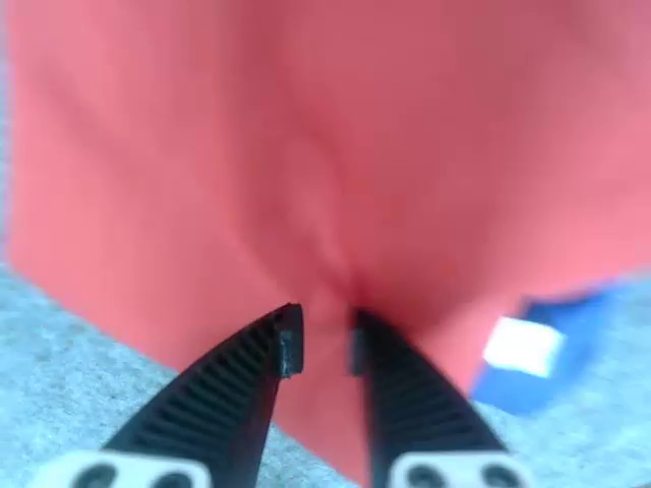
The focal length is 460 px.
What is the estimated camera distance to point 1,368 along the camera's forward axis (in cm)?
19.6

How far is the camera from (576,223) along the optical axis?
15.0cm

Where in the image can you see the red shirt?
(305,154)

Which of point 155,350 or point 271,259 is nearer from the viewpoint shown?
point 271,259

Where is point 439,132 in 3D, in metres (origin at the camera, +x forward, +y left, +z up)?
(0.143, -0.033, 0.035)

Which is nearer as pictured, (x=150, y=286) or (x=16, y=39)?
(x=16, y=39)

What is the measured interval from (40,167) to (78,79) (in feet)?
0.11

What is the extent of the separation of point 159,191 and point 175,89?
0.04m

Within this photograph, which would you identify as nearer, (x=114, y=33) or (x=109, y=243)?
(x=114, y=33)

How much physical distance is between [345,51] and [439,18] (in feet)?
0.09

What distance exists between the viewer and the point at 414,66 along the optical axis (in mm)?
134

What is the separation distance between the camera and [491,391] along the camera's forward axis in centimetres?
19.0

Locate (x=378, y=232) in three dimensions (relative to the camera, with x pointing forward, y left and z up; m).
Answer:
(0.158, -0.015, 0.004)

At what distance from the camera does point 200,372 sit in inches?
3.94

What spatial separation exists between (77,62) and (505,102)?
0.12 m

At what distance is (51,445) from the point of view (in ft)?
0.73

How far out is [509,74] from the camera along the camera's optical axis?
5.24 inches

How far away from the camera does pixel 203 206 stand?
0.16 m
